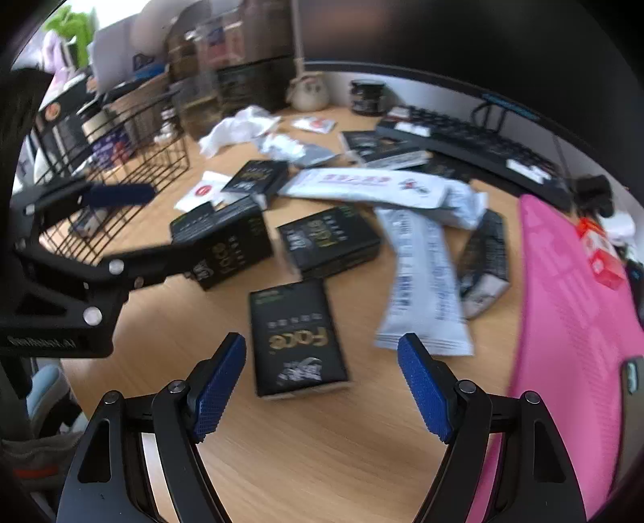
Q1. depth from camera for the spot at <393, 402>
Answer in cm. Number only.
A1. 11.9

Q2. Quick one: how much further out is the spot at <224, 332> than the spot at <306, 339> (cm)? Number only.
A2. 2.7

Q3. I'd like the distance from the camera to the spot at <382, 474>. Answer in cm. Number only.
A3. 9.4

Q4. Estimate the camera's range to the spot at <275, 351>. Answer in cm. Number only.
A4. 12.0

